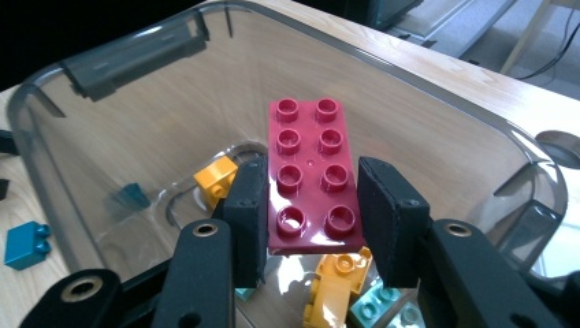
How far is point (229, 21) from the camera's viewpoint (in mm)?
219

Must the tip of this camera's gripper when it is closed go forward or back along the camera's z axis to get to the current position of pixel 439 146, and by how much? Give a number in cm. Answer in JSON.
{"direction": "forward", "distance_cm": 4.4}

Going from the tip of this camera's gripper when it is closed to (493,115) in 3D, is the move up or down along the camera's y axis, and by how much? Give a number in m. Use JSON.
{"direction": "up", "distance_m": 0.030}

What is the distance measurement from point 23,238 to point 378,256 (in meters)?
0.28

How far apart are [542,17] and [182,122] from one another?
1.60 m

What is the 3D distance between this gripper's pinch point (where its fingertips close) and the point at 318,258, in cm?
12.8

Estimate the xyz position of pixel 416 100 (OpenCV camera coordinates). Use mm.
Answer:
(66, -33, 153)

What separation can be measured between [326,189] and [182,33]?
17.0 cm

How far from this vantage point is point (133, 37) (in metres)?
0.20

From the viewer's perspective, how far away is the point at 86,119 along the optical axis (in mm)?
192

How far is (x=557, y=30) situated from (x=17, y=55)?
2287 millimetres

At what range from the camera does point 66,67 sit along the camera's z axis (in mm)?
174

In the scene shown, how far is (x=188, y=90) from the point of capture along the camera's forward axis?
0.24 metres

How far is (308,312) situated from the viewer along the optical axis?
172 millimetres

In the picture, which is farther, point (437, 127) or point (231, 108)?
point (231, 108)

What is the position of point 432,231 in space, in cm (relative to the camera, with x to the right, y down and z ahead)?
(3.4, 1.6, 7.0)

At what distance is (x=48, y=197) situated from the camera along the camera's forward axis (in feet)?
0.37

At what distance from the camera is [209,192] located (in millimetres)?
227

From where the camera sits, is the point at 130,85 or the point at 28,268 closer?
the point at 130,85

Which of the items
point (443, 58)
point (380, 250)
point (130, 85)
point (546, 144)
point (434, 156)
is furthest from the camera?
point (443, 58)

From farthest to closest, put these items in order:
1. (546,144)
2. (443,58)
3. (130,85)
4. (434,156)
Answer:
1. (443,58)
2. (546,144)
3. (130,85)
4. (434,156)

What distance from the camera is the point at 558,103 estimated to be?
0.32 meters

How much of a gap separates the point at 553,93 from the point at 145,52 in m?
0.41

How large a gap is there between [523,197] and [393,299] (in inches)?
4.09

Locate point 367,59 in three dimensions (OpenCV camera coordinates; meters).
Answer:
(0.045, -0.060, 0.167)

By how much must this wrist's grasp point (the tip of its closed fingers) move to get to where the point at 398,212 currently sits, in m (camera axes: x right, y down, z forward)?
(0.018, 0.004, -0.040)

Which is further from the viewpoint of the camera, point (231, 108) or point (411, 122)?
point (231, 108)
